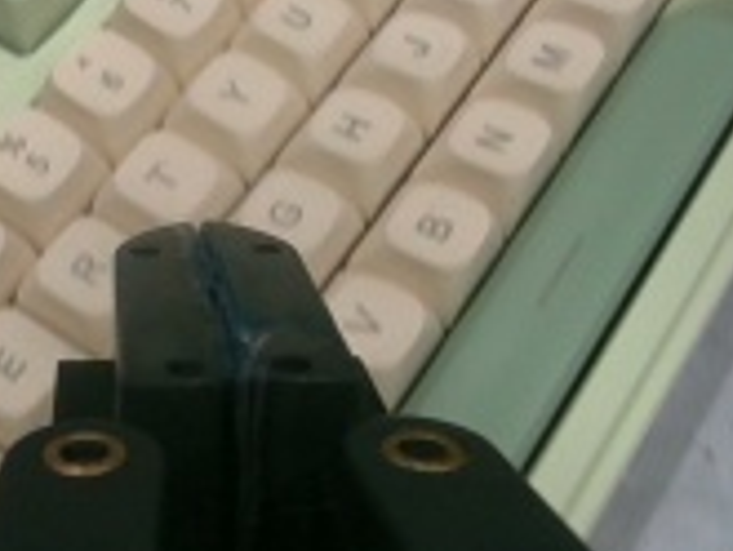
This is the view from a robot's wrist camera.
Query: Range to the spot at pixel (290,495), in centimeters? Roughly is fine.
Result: The depth is 9cm.
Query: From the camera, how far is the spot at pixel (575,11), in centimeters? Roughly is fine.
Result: 17cm from the camera.
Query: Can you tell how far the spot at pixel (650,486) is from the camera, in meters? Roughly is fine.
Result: About 0.16m from the camera.
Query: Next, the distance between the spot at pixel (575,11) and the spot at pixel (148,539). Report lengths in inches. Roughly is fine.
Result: The distance is about 5in.
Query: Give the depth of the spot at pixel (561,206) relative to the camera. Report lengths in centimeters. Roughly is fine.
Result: About 15cm.
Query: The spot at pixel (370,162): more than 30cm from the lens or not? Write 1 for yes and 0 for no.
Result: 0
